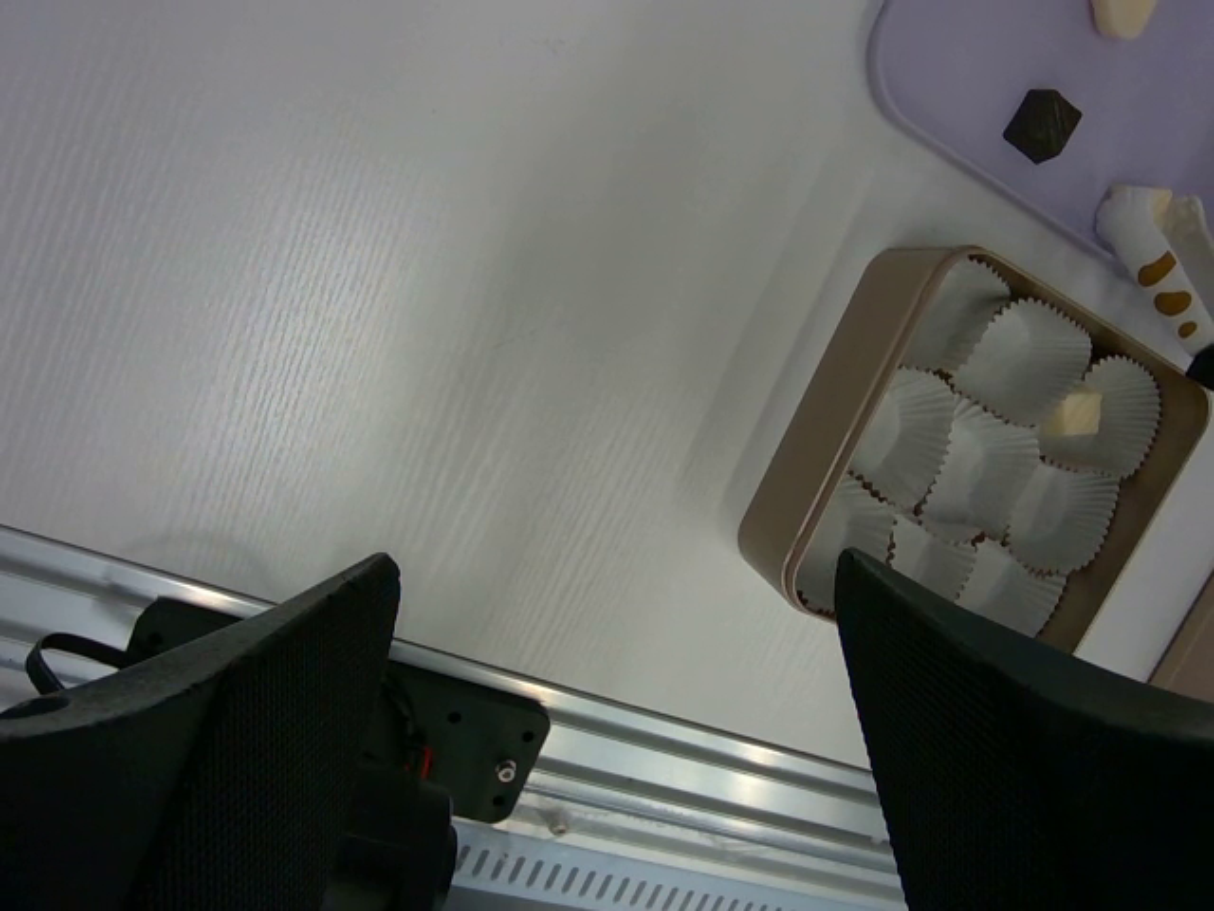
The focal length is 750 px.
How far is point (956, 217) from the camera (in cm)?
37.8
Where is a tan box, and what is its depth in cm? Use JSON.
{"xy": [900, 283], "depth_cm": 34.2}
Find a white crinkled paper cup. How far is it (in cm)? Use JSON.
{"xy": [903, 441], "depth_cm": 38.6}
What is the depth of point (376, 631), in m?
0.13
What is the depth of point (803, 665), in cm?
42.8
